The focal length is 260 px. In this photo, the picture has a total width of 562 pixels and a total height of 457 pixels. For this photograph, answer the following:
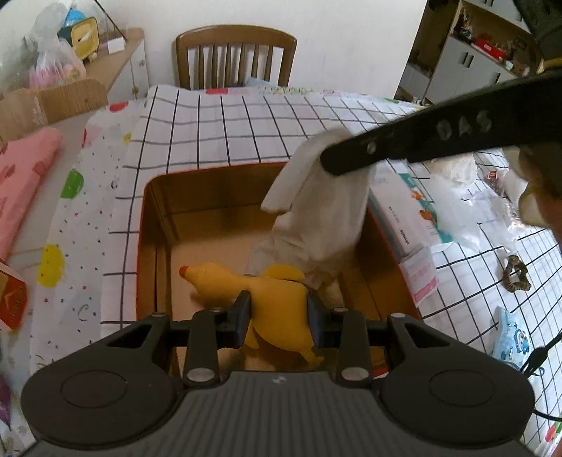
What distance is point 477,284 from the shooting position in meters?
0.250

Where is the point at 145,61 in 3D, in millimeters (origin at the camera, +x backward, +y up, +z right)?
(-753, 665, -508)

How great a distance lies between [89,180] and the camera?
0.882ft

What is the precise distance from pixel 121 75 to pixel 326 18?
0.879 m

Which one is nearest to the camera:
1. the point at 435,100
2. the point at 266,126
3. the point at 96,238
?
the point at 96,238

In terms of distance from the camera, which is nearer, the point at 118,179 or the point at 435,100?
the point at 118,179

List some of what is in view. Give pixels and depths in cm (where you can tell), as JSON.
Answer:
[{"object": "yellow rubber chicken", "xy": [260, 292], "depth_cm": 14.4}, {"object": "checked worktop", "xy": [228, 134], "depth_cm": 34.2}, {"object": "hanging white cloth", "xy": [323, 211]}]

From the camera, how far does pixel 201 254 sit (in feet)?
0.778

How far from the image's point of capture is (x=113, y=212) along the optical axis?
0.244 meters

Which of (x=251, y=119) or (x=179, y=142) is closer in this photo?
(x=179, y=142)

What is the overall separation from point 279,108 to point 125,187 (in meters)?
0.273

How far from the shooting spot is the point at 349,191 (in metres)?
0.153

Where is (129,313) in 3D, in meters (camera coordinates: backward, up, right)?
(-0.189, -0.066, -0.125)

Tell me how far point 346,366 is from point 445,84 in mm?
2872

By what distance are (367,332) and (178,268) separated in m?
0.187

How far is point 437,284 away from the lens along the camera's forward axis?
0.238 m

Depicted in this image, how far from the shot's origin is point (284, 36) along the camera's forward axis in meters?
0.747

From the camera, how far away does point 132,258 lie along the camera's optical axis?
8.64 inches
